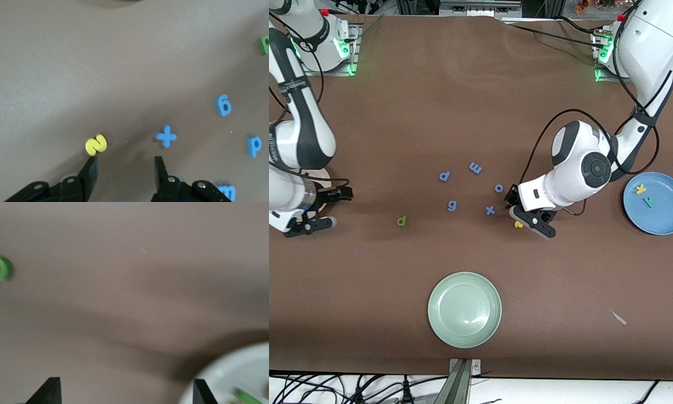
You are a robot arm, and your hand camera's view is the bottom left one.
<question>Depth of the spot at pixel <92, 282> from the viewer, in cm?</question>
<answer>22.2</answer>
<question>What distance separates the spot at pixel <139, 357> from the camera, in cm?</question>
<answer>24.0</answer>
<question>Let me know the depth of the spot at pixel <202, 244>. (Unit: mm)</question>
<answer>194</answer>
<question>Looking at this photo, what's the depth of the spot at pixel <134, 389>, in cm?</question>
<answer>25.4</answer>
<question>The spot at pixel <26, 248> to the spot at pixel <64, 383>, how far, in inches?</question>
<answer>6.2</answer>
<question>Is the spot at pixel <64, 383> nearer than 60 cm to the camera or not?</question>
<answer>yes</answer>
